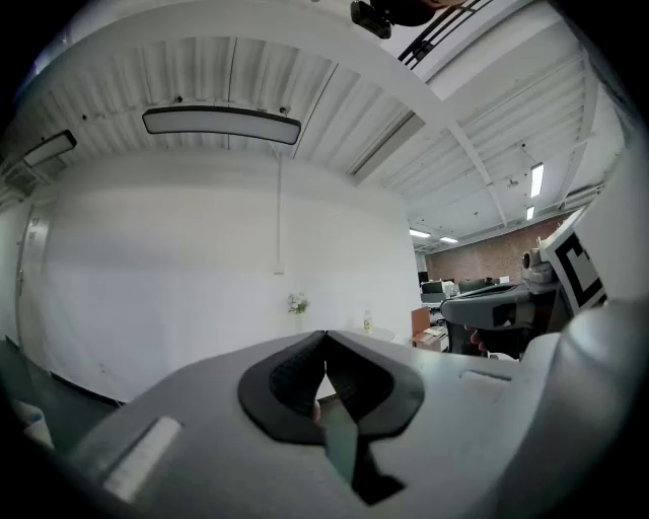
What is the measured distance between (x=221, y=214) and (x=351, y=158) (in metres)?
1.519

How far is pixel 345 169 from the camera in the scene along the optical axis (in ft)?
5.859

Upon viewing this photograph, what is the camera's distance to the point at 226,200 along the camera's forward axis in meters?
1.148

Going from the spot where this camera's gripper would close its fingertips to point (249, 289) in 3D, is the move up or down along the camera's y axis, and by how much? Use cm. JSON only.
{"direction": "down", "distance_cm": 18.4}

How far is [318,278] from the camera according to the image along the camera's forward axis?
1.352 metres

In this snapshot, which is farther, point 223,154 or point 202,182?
point 223,154

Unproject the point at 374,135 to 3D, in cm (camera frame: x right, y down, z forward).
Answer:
(52.2, -126.5, 126.9)

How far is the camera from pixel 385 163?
4.708 feet

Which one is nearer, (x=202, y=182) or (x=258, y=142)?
(x=202, y=182)

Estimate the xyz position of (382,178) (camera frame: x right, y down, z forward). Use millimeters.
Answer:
(822, -1112, 1906)

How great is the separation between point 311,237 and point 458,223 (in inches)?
172.31

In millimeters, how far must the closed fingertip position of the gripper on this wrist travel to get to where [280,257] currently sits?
1199

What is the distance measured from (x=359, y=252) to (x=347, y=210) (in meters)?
0.504

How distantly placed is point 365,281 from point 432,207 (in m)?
2.440

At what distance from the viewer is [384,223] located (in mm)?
1895

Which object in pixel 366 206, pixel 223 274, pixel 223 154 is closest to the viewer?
pixel 223 274

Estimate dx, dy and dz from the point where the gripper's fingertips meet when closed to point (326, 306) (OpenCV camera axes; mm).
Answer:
(13, 375, 1210)

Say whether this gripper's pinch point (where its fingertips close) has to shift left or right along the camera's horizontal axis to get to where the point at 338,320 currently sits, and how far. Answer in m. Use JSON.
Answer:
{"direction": "right", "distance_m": 0.125}

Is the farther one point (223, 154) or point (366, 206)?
point (366, 206)

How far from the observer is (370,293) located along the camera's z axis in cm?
155.3

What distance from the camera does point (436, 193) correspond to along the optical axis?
2.151 m

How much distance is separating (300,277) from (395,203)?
1849 mm

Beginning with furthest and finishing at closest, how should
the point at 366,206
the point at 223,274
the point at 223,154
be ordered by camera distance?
the point at 366,206
the point at 223,154
the point at 223,274

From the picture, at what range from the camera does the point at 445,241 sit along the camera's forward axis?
483.1cm

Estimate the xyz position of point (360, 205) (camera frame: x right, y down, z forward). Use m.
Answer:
(0.449, -0.654, 1.780)

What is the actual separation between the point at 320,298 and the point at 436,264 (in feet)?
20.136

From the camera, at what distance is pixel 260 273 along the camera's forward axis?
3.790 feet
